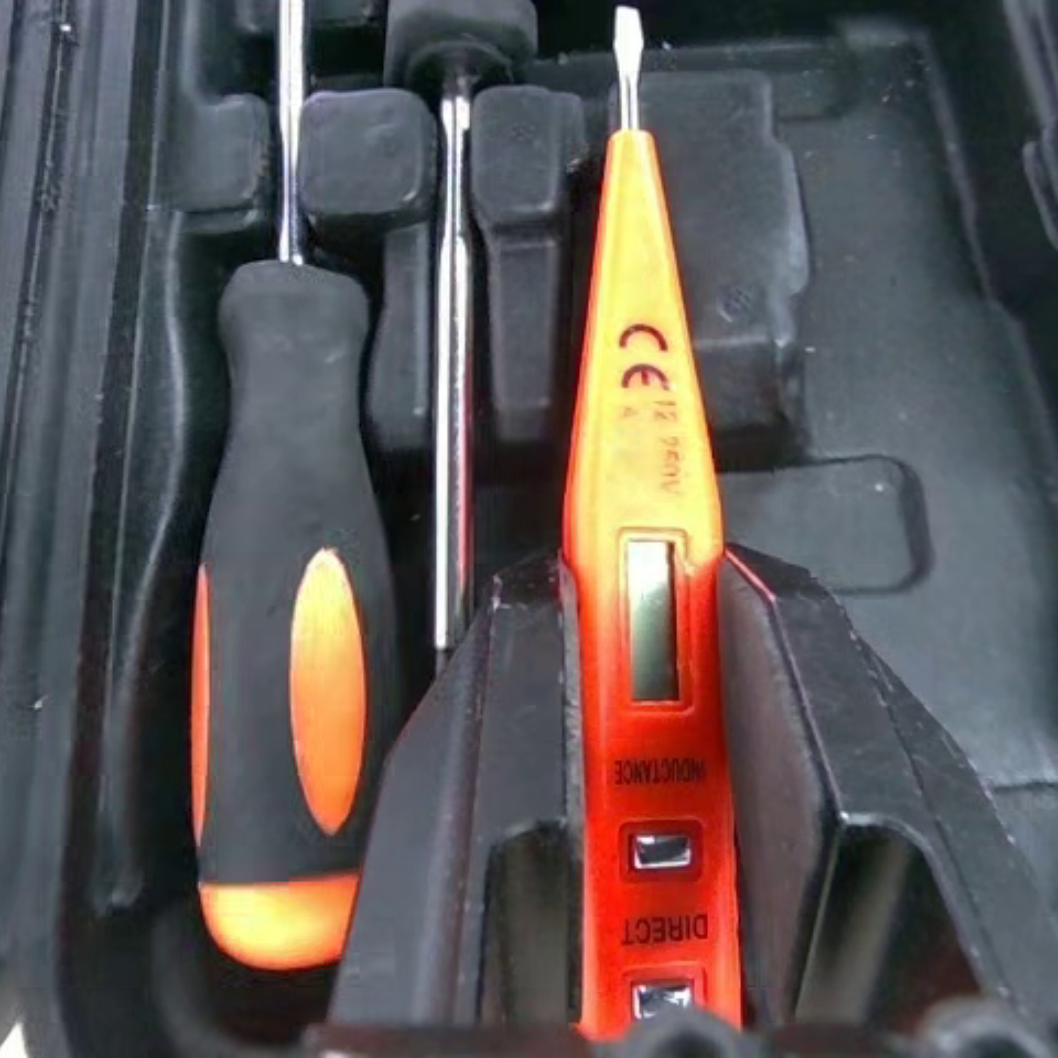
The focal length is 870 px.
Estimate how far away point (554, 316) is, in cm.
11.2
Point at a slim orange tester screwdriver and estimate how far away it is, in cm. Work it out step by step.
Pixel: (640, 549)
Edge pixels: (566, 523), (722, 518)
Size in pixels = √((722 − 566)² + (523 − 518)²) = 156 px
Real size ≈ 1.7 cm
Distance from the camera = focal length × real size ÷ size in pixels = 870 × 1.7 ÷ 156 = 9.5 cm
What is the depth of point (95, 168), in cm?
10.9
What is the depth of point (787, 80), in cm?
13.4
